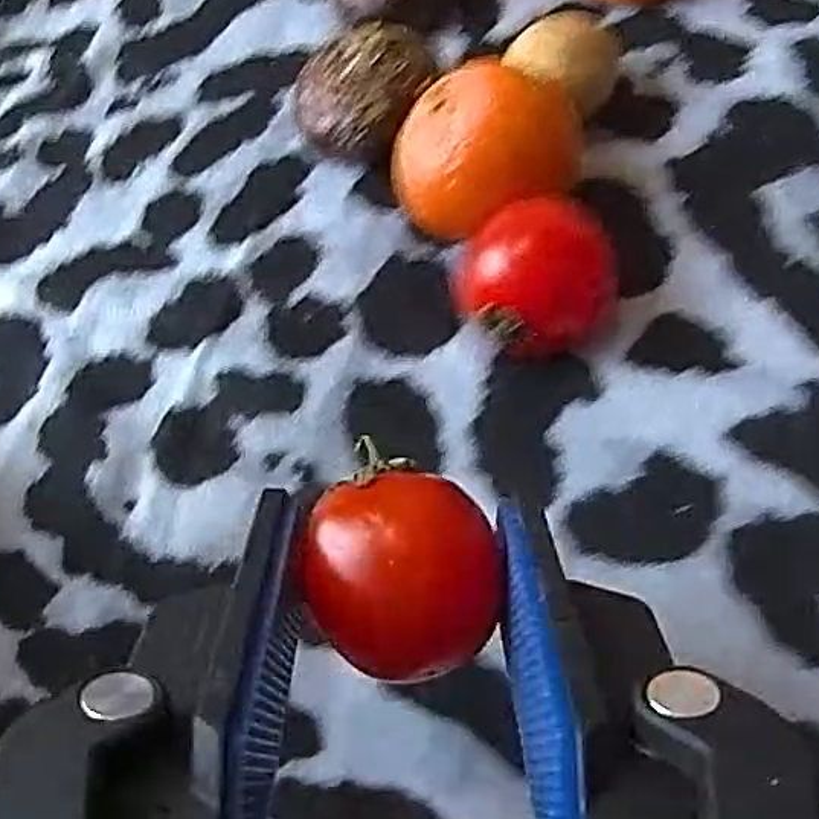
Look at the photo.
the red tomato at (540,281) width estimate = 1.1 inches.
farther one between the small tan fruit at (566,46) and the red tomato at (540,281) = The small tan fruit.
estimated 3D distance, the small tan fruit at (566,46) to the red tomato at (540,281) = 2.7 inches.
